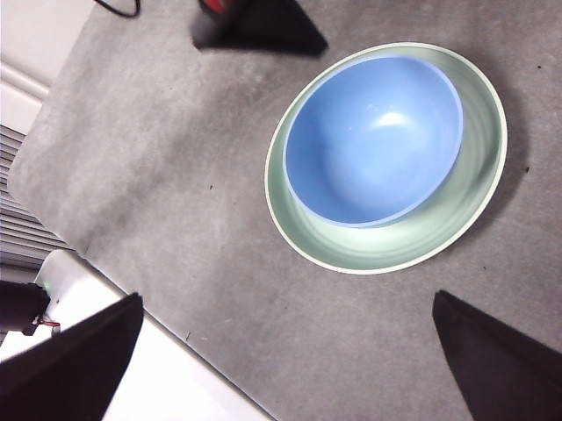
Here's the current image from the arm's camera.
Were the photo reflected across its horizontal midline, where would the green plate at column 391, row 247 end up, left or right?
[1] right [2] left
[1] right
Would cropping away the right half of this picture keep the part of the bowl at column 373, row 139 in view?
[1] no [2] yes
[1] no
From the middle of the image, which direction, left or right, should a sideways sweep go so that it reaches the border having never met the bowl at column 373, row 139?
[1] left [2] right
[1] left
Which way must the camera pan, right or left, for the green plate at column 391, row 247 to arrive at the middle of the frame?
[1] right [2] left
[1] right
